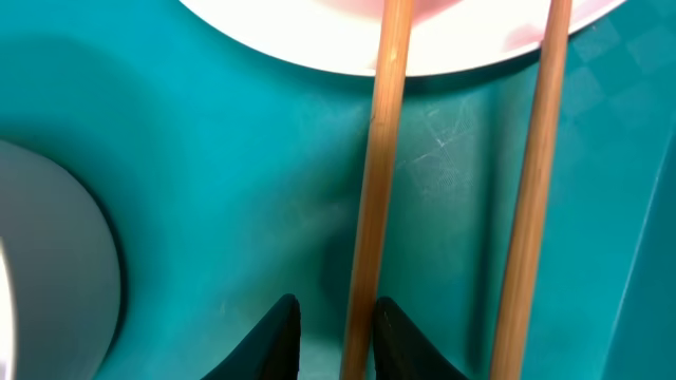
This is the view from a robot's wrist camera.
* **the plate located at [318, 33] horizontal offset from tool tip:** Left: 0.5 centimetres.
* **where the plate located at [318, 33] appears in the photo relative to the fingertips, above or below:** Above.
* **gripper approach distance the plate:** 4.6 centimetres.
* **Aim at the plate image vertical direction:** Up.
